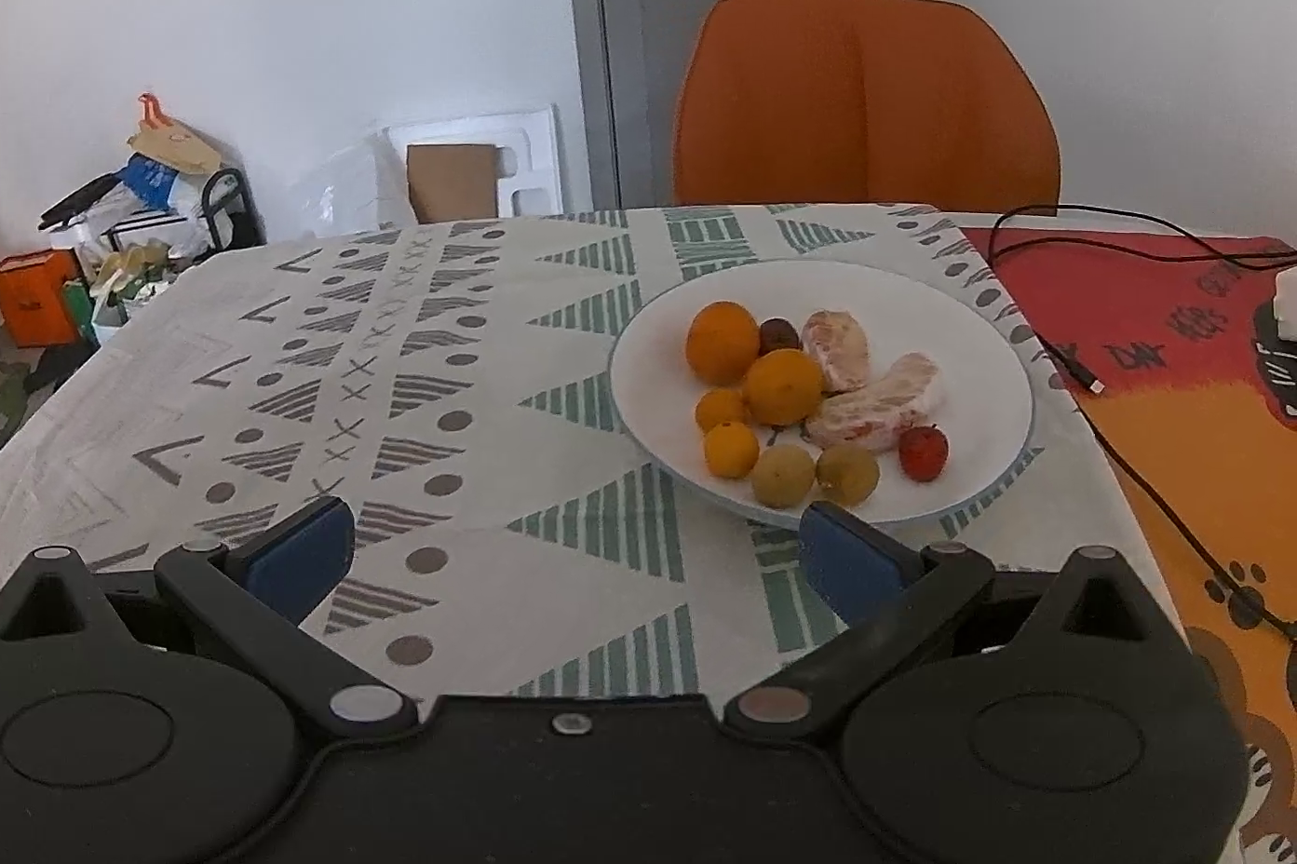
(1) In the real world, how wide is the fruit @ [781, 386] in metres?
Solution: 0.040 m.
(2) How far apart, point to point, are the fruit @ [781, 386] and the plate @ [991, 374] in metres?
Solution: 0.112 m.
